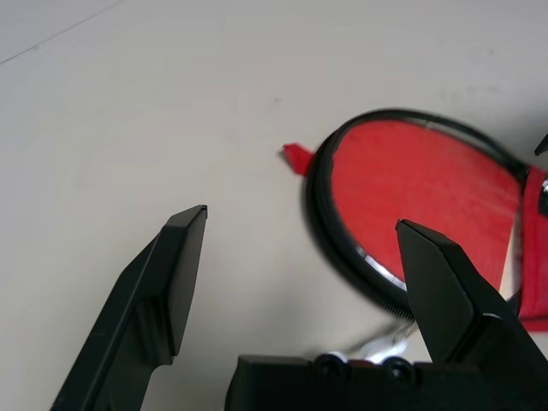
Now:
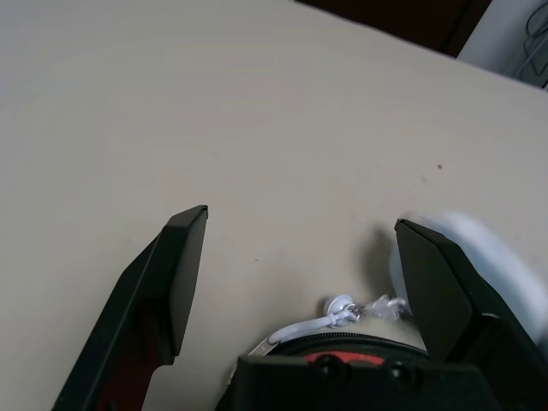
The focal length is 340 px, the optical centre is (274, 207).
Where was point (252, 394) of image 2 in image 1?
on the gripper
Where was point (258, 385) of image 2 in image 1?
on the gripper
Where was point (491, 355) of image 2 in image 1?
on the gripper
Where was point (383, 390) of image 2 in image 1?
on the gripper
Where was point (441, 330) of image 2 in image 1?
on the gripper
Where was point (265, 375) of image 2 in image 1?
on the gripper
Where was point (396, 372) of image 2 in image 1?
on the gripper
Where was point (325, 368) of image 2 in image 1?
on the gripper
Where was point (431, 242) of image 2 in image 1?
on the gripper
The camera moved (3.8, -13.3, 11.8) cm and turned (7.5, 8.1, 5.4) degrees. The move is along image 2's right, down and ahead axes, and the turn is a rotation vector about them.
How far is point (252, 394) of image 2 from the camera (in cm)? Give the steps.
In image 1: it moves with the camera, so can't triangulate
Depth ≈ 5.5 cm
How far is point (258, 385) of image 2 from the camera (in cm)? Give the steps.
In image 1: it moves with the camera, so can't triangulate
Depth ≈ 5.6 cm
